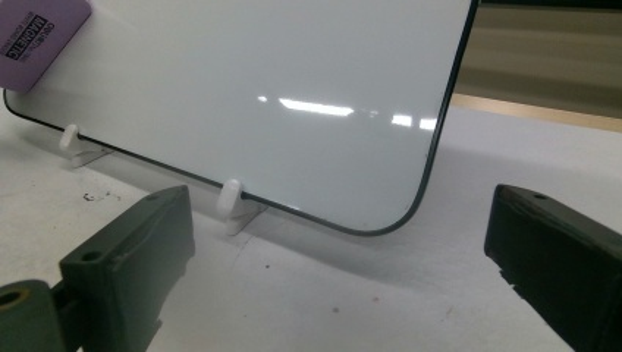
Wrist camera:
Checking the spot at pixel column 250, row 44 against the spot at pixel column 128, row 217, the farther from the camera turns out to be the spot at pixel column 250, row 44.
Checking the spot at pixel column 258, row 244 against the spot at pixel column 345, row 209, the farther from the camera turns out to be the spot at pixel column 258, row 244.
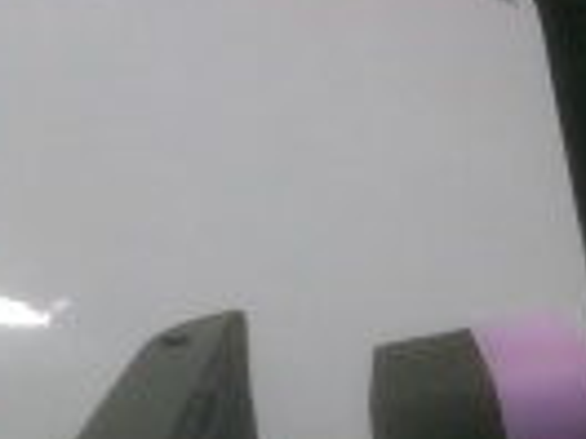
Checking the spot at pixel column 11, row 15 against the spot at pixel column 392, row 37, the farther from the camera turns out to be the spot at pixel column 392, row 37.
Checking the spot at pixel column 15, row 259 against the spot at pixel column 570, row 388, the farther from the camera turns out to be the spot at pixel column 15, row 259.
